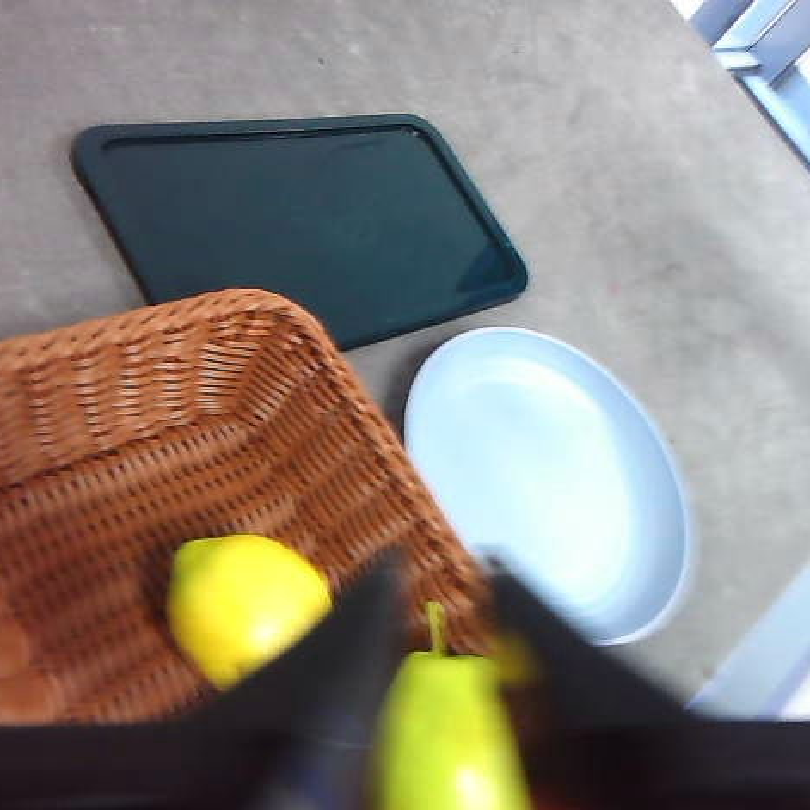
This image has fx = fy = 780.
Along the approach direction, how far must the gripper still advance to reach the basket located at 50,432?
184 mm
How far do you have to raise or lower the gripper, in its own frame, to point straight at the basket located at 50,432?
48 mm down
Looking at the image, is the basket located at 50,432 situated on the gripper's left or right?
Left
